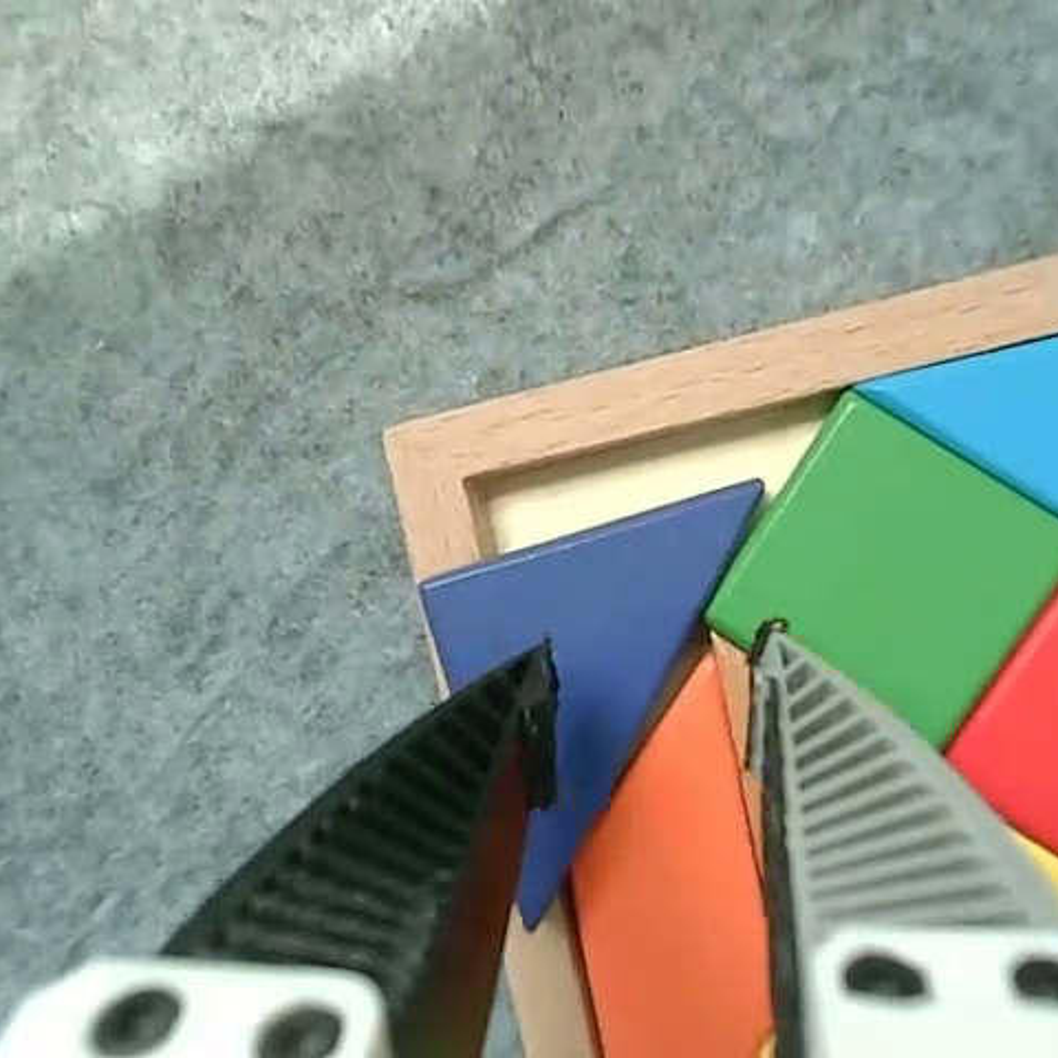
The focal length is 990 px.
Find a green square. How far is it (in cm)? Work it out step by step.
Location: (898, 556)
Opposite edges: (772, 502), (1008, 650)
Apparent size = sqrt((1008 - 772)^2 + (650 - 502)^2) = 279 px
Physical size ≈ 3.4 cm
Distance = focal length * physical size / apparent size = 990 * 3.4 / 279 = 12.1 cm
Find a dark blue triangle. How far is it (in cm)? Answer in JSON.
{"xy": [618, 594], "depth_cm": 13.2}
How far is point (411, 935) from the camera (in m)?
0.083
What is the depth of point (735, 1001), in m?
0.132
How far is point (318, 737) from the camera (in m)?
0.152
